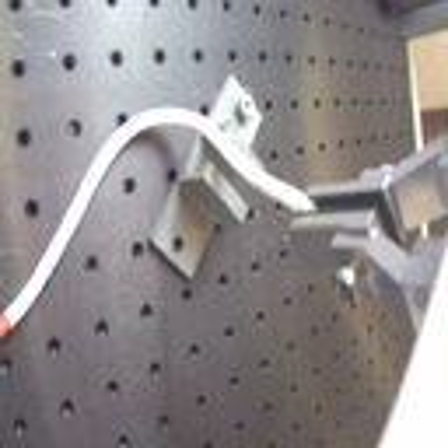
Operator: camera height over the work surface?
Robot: 17.4 centimeters
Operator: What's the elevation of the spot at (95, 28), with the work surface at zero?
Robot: 0.0 centimeters
